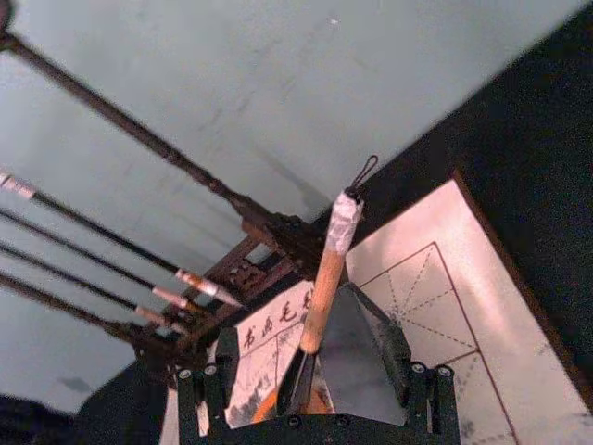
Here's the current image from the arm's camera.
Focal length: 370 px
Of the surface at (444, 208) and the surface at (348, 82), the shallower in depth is the surface at (444, 208).
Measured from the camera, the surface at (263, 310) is 45.8 centimetres away.
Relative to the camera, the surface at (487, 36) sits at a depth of 34.4 centimetres.
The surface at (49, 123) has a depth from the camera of 39.7 centimetres.
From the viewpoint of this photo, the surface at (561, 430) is 18.6 centimetres away.
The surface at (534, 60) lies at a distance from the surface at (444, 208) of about 16.7 centimetres.
